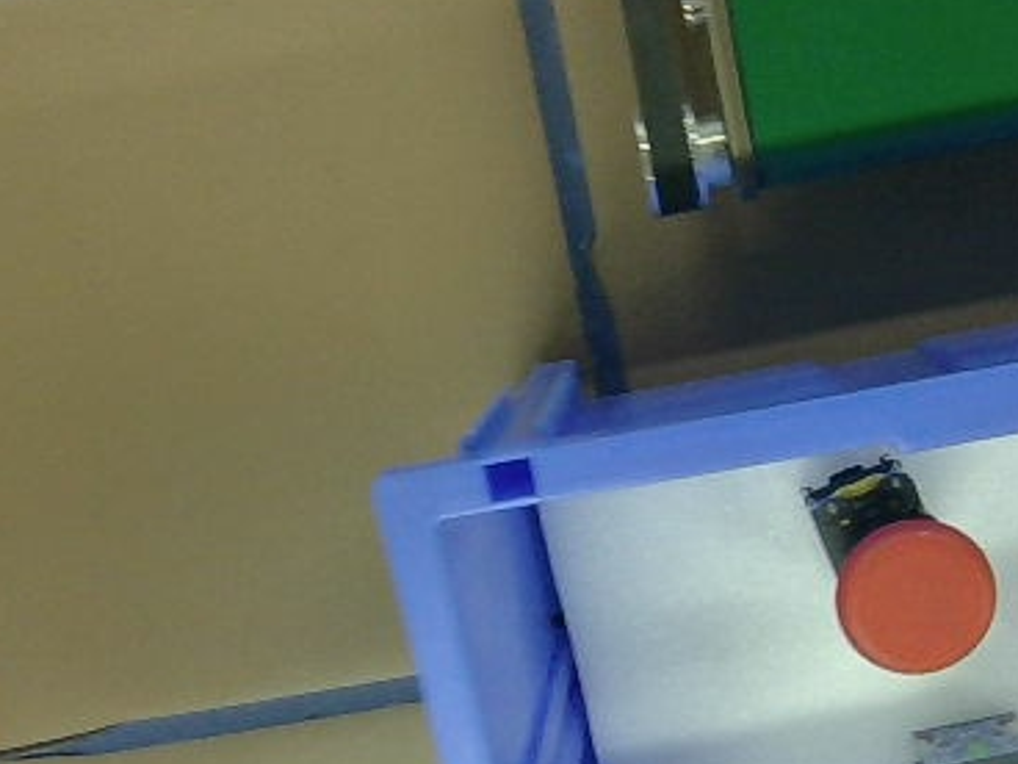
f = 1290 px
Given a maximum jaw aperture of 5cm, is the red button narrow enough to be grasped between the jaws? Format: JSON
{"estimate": true}

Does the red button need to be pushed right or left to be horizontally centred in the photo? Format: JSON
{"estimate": "left"}

